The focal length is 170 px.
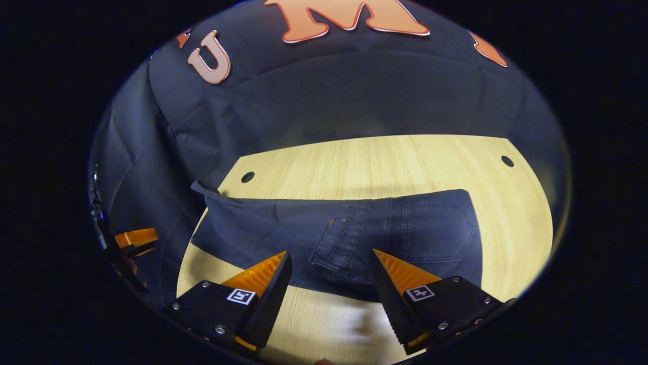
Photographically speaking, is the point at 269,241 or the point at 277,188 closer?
the point at 269,241

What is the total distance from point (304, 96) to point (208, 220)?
1.564ft

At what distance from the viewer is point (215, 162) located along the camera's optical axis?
74.1cm

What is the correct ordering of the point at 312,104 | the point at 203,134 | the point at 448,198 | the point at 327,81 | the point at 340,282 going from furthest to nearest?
the point at 203,134
the point at 312,104
the point at 327,81
the point at 448,198
the point at 340,282

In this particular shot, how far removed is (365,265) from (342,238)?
6.1 cm

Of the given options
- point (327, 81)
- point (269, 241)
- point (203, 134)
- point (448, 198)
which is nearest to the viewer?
point (448, 198)

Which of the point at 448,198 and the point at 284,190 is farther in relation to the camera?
the point at 284,190

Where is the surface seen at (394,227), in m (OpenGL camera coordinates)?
(0.105, -0.071, -0.223)

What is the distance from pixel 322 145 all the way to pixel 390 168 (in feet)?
0.82

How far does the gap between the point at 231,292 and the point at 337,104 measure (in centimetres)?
46.9

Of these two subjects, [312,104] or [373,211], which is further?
[312,104]

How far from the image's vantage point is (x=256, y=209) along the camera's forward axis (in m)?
0.33

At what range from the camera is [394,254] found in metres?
0.19

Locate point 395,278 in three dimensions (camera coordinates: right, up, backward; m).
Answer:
(0.049, -0.072, -0.088)

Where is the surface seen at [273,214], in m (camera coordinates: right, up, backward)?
(-0.106, -0.065, -0.319)

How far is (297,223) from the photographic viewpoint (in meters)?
0.29

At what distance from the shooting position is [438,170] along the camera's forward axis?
317mm

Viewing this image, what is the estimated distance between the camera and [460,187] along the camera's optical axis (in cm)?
26.3

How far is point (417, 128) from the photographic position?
1.294 feet

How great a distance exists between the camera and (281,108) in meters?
0.43

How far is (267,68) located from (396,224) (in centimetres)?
51.6

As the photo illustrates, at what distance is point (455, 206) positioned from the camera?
208 millimetres

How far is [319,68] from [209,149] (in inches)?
27.12
